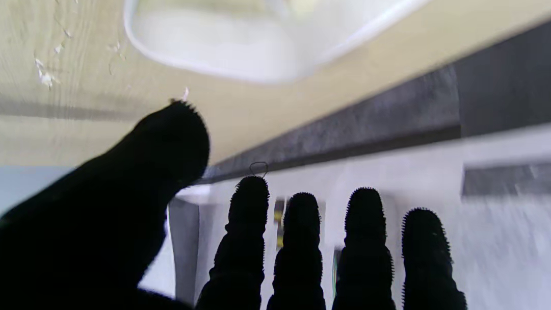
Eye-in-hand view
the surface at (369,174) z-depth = 0.397 metres
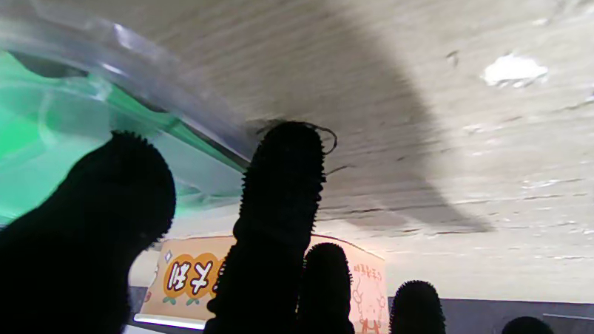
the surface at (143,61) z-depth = 0.088 metres
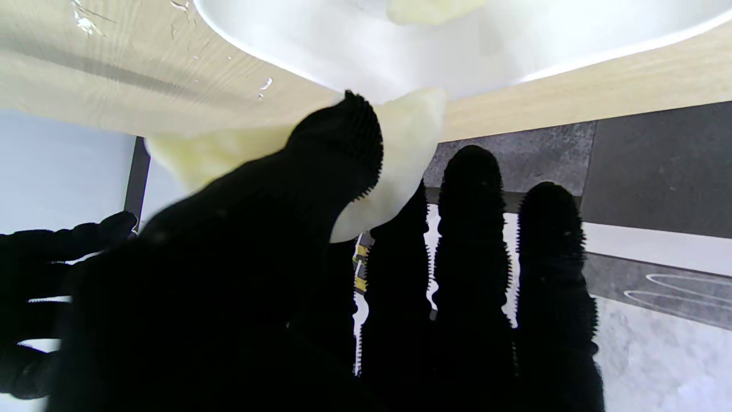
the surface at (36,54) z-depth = 0.294 metres
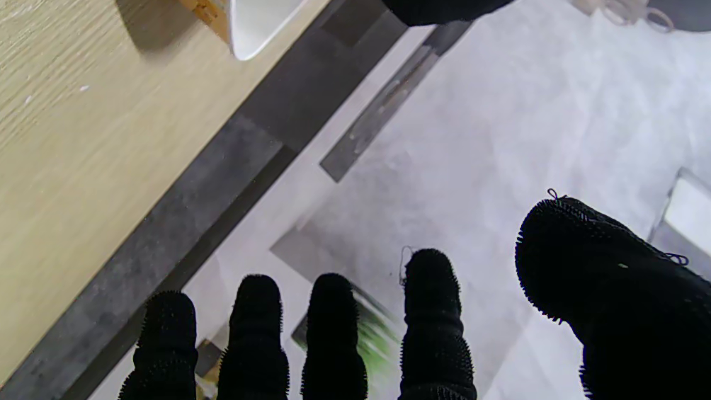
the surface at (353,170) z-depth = 0.507 metres
